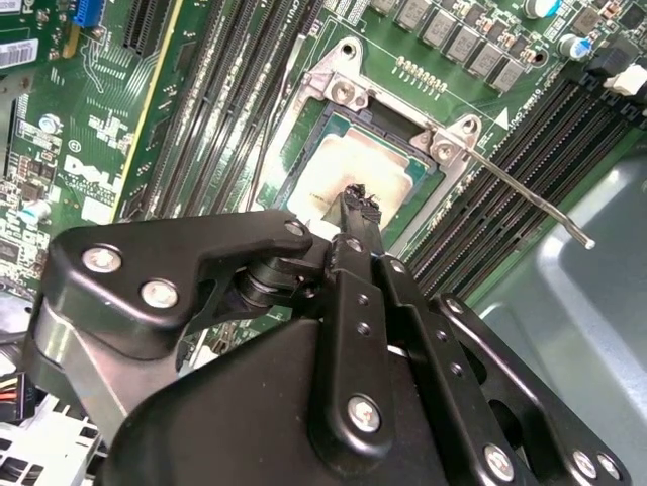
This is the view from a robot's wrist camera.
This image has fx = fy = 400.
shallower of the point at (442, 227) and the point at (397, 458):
The point at (397, 458)
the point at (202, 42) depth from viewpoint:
14.3 cm
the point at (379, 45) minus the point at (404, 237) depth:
-4.1 cm
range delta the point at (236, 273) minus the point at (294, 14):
-2.7 cm
